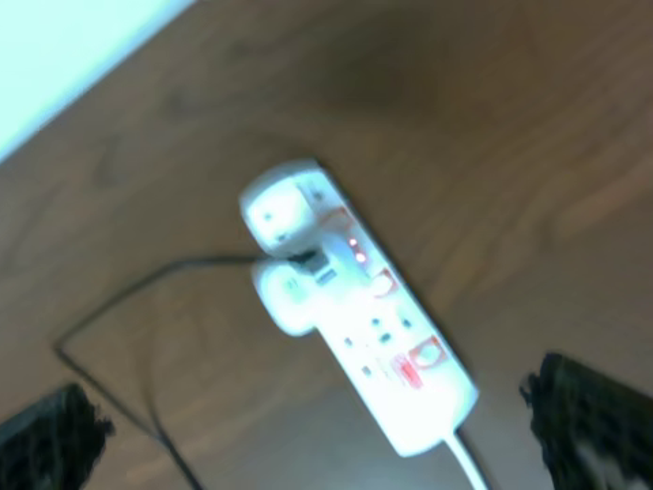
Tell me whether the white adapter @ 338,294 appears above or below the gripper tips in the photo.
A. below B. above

B

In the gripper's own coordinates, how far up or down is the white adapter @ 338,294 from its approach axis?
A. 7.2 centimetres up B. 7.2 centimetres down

B

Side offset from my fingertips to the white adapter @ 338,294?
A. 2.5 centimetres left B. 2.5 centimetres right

B

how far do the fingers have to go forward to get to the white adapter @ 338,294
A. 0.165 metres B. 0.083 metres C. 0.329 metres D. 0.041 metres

A

